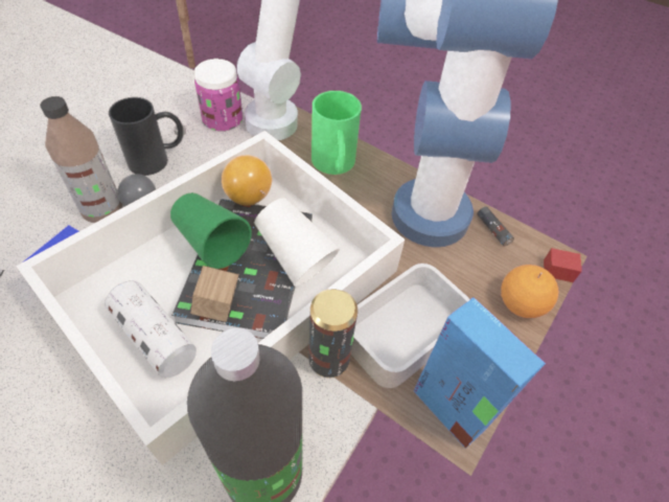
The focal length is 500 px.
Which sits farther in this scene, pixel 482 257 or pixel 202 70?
pixel 202 70

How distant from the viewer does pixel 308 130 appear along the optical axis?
934mm

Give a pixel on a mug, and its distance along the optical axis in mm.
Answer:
(335, 132), 794 mm

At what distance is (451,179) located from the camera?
2.286ft

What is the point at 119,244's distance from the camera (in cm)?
71.8

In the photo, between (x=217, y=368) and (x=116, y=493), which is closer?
(x=217, y=368)

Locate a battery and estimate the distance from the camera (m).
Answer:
[496,226], 0.788 m

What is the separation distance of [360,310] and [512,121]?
1603mm

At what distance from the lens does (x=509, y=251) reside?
0.784m

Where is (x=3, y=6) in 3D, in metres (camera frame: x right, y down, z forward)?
(-0.747, -0.551, 1.138)

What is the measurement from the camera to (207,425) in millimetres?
357

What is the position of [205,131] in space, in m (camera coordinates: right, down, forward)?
(-0.235, -0.218, 0.918)

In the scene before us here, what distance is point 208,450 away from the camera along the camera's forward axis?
1.249 ft

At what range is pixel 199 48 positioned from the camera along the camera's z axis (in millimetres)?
2186

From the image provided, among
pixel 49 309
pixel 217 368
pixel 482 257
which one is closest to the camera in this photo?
pixel 217 368

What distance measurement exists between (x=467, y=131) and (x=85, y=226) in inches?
22.71

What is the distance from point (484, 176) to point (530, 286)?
47.33 inches

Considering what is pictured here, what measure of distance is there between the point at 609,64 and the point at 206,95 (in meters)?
2.123

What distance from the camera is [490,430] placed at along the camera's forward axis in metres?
0.613

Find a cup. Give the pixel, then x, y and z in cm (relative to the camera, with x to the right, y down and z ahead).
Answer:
(295, 241), at (-5.2, -1.3, 66.7)
